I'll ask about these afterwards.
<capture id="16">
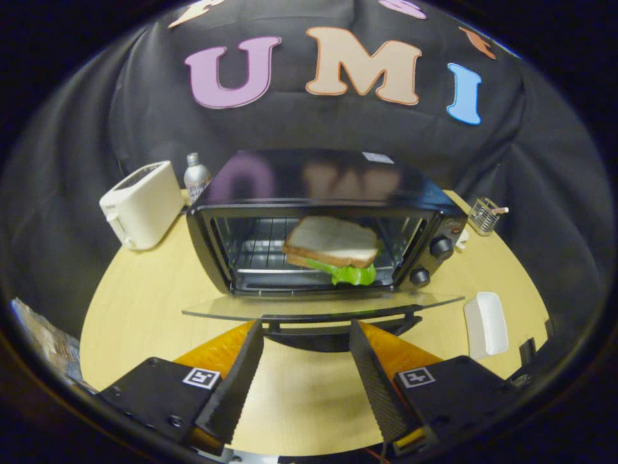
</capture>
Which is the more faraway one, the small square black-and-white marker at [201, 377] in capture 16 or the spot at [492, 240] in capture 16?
the spot at [492, 240] in capture 16

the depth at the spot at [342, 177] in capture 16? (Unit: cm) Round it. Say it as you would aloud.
twenty-six centimetres

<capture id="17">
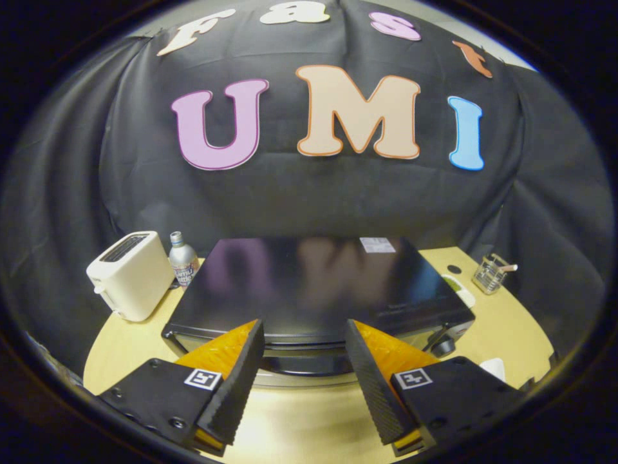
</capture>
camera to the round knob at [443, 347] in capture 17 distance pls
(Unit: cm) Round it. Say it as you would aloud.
seventeen centimetres

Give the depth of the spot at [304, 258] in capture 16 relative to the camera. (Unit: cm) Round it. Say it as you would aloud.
twenty-eight centimetres

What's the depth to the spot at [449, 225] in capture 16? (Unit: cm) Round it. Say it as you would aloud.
twenty-three centimetres

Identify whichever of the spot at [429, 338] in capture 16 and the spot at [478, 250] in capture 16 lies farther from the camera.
the spot at [478, 250] in capture 16

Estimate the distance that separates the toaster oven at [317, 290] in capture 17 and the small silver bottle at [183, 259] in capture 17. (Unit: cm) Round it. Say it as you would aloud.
thirty-two centimetres

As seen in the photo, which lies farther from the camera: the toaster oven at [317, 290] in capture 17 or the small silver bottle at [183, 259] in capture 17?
the small silver bottle

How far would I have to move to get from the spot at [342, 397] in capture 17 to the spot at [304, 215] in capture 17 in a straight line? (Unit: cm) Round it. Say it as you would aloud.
fifty-three centimetres

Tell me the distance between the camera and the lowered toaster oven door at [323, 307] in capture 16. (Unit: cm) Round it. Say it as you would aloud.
thirty-two centimetres

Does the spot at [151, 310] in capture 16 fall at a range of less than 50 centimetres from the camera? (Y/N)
Y

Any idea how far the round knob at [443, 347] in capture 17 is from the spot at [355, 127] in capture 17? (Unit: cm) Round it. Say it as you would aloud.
fifty-seven centimetres

